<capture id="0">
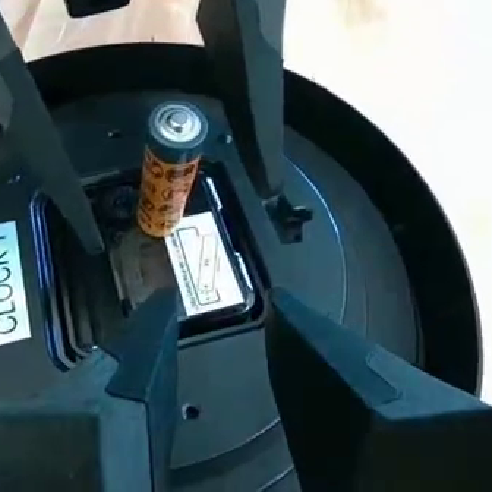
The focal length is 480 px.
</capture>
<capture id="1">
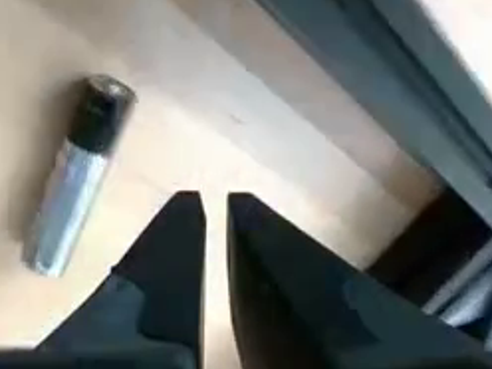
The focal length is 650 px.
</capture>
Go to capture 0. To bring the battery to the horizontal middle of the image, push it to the right.
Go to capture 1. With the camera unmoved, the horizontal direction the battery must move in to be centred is right.
